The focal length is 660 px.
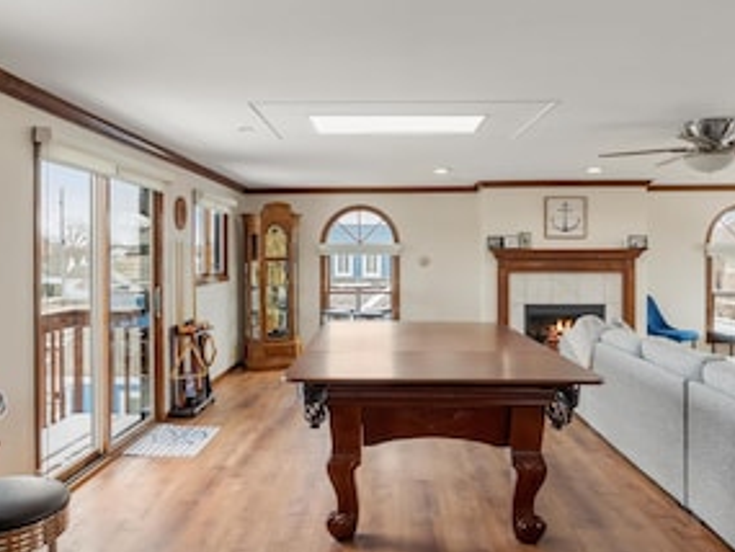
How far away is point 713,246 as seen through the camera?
814 centimetres

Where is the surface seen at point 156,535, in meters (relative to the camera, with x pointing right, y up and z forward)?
(-1.00, -1.21, 3.13)

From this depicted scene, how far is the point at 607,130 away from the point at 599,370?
168cm

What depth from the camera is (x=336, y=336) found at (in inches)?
170

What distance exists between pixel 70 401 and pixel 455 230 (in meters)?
4.85

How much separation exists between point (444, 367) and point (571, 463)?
159 cm

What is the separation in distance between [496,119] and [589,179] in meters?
3.60

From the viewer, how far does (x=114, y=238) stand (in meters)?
4.62

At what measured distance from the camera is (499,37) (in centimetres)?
264

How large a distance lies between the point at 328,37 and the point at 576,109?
1938 millimetres

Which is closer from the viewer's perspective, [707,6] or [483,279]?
[707,6]

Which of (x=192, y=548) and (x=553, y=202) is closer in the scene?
(x=192, y=548)

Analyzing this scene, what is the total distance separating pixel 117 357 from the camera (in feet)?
15.7

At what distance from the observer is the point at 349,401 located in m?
3.06

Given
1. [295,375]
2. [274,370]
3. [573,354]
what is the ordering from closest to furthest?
[295,375] → [573,354] → [274,370]

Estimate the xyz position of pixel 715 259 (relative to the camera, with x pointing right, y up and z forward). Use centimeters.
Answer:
(425, 23, 822)

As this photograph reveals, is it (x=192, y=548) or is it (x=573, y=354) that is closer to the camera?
(x=192, y=548)

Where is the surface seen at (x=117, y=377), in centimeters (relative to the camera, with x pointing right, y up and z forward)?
(-187, -75, 491)

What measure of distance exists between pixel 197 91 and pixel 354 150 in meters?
2.16

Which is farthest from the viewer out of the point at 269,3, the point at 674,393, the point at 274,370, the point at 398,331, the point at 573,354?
the point at 274,370

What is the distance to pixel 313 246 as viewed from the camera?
27.0 feet

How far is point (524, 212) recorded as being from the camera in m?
7.66

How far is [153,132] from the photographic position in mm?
4603
